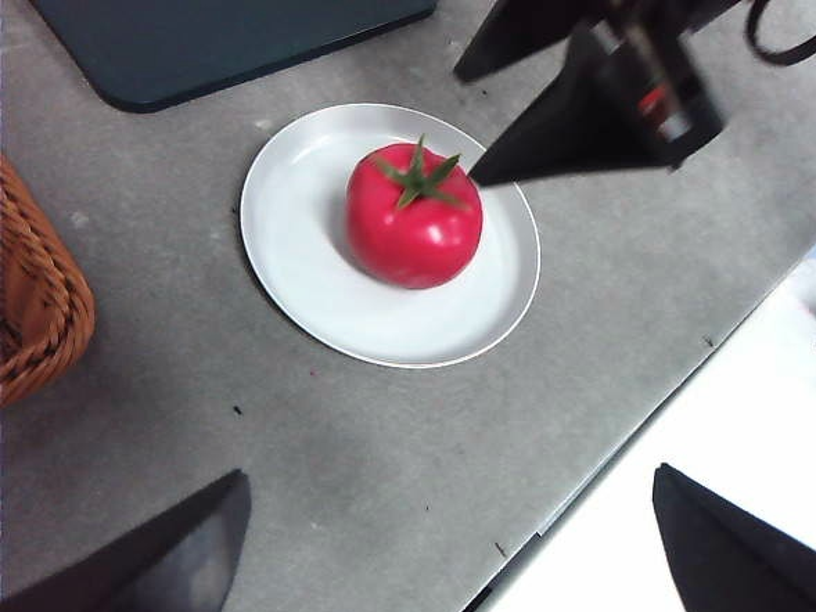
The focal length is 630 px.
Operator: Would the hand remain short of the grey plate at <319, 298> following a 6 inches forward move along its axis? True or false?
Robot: true
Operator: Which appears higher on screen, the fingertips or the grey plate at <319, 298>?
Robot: The grey plate at <319, 298> is higher in the picture.
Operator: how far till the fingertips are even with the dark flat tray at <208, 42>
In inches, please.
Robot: 13.3 inches in the pointing direction.
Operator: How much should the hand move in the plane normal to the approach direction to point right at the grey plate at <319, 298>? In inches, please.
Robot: Move the gripper 3.1 inches left and 1.5 inches down.
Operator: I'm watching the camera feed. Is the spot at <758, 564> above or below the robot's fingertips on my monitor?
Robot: In the picture, the spot at <758, 564> is below the robot's fingertips.
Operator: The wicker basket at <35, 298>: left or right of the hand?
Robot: Looks like left.
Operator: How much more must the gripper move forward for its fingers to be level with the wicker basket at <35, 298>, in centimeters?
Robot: Still 15.4 centimeters.
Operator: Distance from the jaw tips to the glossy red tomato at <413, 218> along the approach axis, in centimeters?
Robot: 23.4 centimeters from the fingertips.
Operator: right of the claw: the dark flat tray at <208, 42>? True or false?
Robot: false
